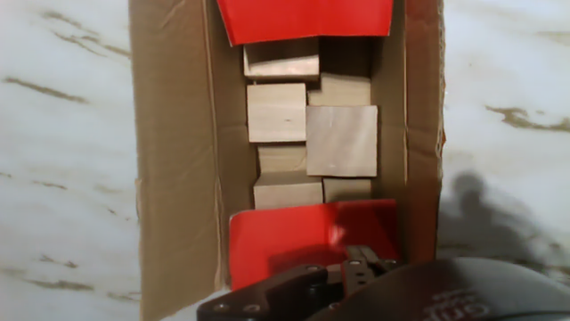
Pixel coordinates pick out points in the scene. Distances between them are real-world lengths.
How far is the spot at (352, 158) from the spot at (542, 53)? ~8.3 inches
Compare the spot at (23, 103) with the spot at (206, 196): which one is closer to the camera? the spot at (206, 196)
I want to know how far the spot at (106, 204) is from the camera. ~16.4 inches
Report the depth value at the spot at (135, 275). ~16.7 inches
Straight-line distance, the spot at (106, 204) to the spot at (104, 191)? ~0.6 inches
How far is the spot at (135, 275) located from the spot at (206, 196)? ~8.8 inches
